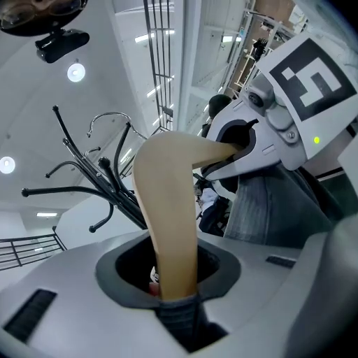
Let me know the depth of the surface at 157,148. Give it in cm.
9.3 centimeters
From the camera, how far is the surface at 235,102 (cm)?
11.7 centimeters
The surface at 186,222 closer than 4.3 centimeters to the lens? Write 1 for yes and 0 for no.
0
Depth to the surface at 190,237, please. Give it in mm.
80 millimeters
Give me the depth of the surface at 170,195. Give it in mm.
85 millimeters
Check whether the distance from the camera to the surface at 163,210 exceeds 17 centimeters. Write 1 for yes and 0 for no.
0
